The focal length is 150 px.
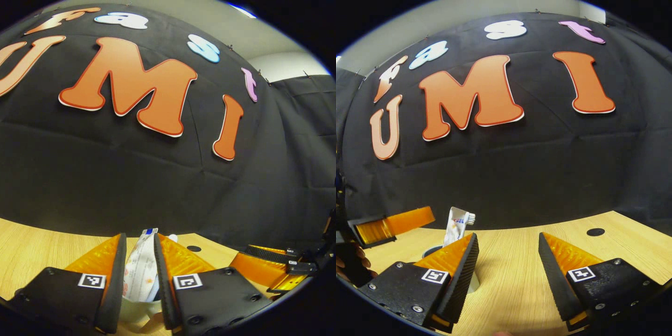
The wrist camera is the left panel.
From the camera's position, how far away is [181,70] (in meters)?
0.43

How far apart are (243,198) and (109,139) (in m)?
0.79

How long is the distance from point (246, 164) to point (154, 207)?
56.5cm

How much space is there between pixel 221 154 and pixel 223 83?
383mm

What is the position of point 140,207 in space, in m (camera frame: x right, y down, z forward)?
(-0.086, 0.147, 0.466)

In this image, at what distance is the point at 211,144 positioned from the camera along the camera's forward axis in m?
0.57

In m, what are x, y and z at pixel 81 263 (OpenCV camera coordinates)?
(-0.054, 0.075, 0.069)

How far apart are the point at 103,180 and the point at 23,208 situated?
10.74 inches

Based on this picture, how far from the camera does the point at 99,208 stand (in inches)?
15.47

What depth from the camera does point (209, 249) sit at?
50.7 centimetres

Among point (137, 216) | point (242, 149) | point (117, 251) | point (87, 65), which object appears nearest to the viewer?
point (117, 251)

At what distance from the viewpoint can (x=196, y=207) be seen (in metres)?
0.60

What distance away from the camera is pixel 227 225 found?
0.74m

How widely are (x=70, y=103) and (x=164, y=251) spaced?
0.39 meters

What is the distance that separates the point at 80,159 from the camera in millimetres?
334

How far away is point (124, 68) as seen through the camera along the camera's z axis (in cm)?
33.1

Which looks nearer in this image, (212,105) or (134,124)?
(134,124)

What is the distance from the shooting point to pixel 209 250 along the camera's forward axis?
1.610 feet

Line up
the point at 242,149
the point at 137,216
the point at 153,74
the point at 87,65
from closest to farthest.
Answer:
the point at 87,65
the point at 153,74
the point at 137,216
the point at 242,149

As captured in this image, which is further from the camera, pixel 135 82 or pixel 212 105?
pixel 212 105

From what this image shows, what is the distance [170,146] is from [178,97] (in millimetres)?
192

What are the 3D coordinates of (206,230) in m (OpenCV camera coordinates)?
(0.206, 0.351, 0.682)
